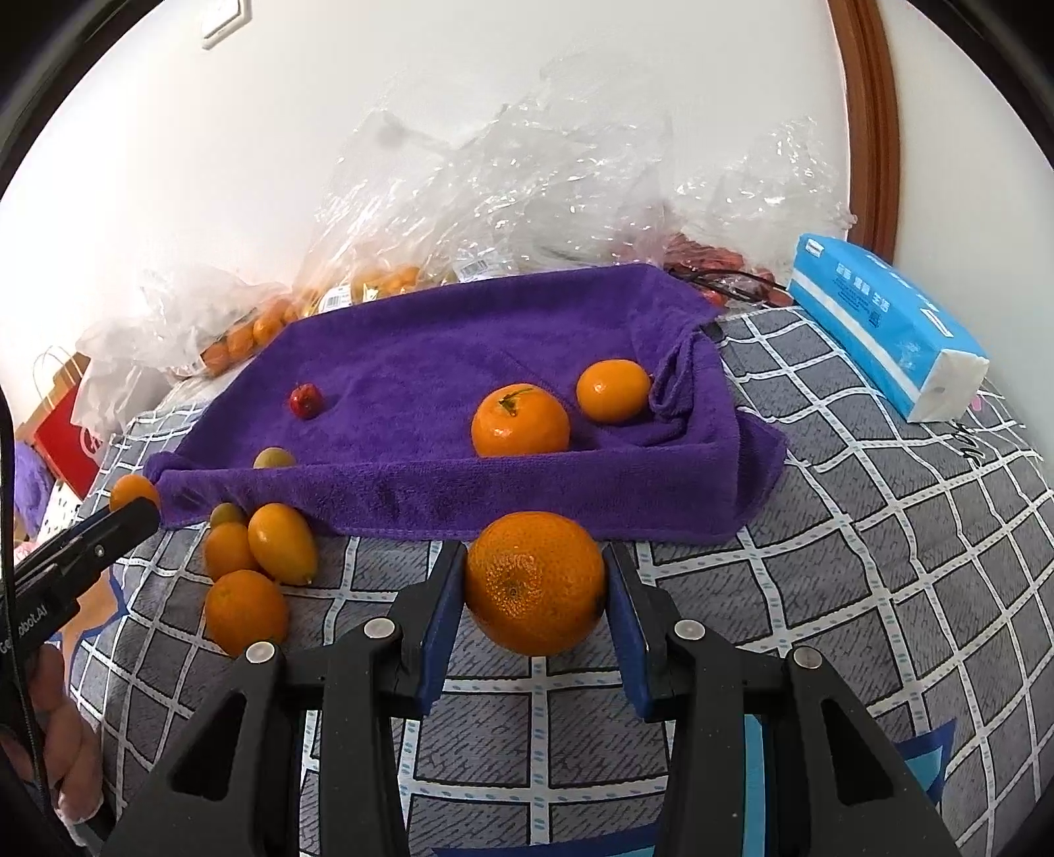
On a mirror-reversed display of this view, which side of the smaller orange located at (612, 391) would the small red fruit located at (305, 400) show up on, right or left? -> Right
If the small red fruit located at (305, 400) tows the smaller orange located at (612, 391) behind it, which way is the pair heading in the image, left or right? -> Left
